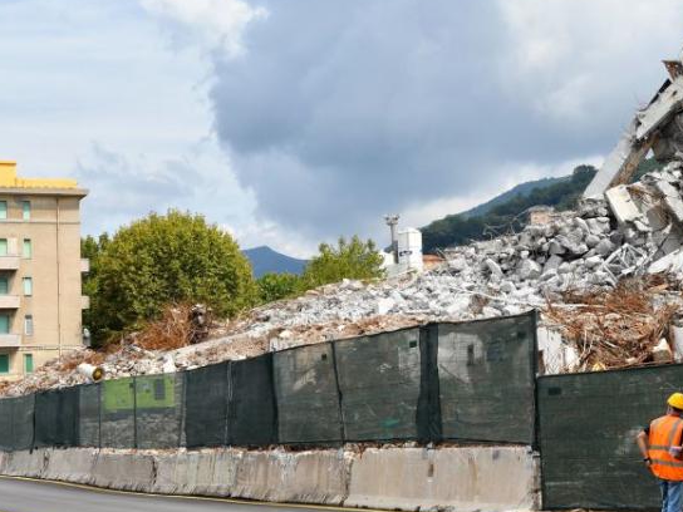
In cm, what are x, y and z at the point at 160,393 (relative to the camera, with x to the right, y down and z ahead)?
(-377, 286, 2687)

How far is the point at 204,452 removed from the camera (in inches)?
961

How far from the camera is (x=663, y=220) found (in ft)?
96.0

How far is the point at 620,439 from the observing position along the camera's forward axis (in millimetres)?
14725

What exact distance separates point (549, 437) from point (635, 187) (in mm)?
15081

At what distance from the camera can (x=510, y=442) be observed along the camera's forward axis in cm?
1615

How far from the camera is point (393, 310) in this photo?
29240mm

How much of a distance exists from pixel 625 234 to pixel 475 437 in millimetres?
13434

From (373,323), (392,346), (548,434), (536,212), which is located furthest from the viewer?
(536,212)

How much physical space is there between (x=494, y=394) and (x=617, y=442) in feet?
7.27

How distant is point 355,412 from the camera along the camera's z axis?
63.5 ft

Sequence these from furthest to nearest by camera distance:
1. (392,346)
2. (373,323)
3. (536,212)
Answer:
(536,212) > (373,323) > (392,346)

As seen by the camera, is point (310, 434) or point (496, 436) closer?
point (496, 436)

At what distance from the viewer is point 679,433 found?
39.3 feet

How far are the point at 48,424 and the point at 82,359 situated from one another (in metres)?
13.8

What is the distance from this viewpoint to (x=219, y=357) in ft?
107

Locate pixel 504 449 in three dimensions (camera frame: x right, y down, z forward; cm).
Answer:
(207, 247, 1614)

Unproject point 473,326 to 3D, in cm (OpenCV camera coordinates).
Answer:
(177, 95, 1704)

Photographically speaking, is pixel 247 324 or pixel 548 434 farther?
pixel 247 324

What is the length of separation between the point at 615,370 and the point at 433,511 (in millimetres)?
3555

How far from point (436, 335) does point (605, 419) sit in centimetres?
332

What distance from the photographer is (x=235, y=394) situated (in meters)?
23.3

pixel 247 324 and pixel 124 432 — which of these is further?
pixel 247 324
